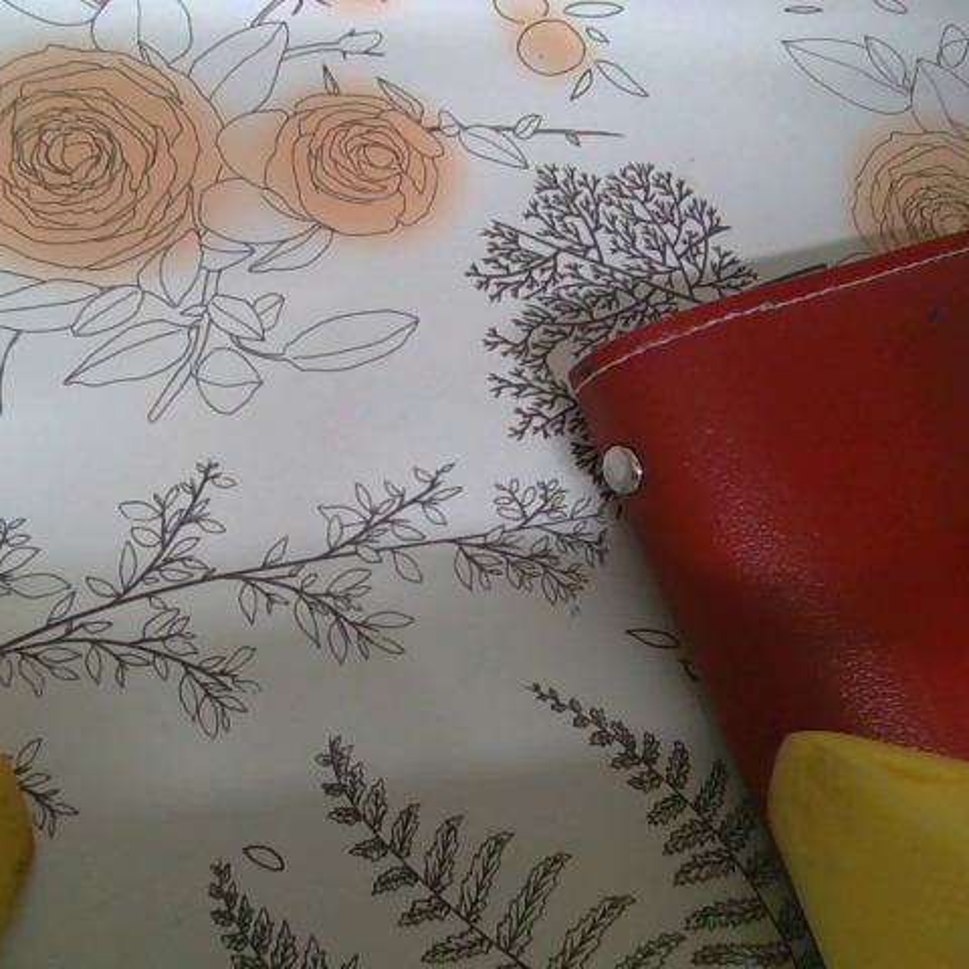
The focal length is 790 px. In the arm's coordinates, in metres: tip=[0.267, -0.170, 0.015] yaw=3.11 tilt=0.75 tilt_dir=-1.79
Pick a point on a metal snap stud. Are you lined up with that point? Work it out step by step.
Metal snap stud: pixel (620, 465)
Spot straight below the gripper: (383, 769)
Error right in the picture ≈ 0.032 m
Error up in the picture ≈ 0.039 m
Picture right, in the arm's axes = (cos(yaw), sin(yaw)) = (cos(3.11), sin(3.11)) = (-1.000, 0.032)
Picture up, in the arm's axes = (-sin(yaw), cos(yaw)) = (-0.032, -1.000)
Move = error right × picture right + error up × picture up = 0.032 × (-1.000, 0.032) + 0.039 × (-0.032, -1.000) = (-0.033, -0.038) m
Goal = tip + move = (0.267, -0.170) + (-0.033, -0.038) = (0.234, -0.208) m
Distance to move = √((-0.033)² + (-0.038)²) = 0.050 m
Lined up (within 0.02 m)? 0.050 ≥ 0.02, so no
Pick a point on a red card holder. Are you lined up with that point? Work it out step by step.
Red card holder: pixel (818, 424)
Spot straight below the gripper: (383, 769)
Error right in the picture ≈ 0.056 m
Error up in the picture ≈ 0.043 m
Picture right, in the arm's axes = (cos(yaw), sin(yaw)) = (cos(3.11), sin(3.11)) = (-1.000, 0.032)
Picture up, in the arm's axes = (-sin(yaw), cos(yaw)) = (-0.032, -1.000)
Move = error right × picture right + error up × picture up = 0.056 × (-1.000, 0.032) + 0.043 × (-0.032, -1.000) = (-0.057, -0.041) m
Goal = tip + move = (0.267, -0.170) + (-0.057, -0.041) = (0.210, -0.211) m
Distance to move = √((-0.057)² + (-0.041)²) = 0.070 m
Lined up (within 0.02 m)? 0.070 ≥ 0.02, so no
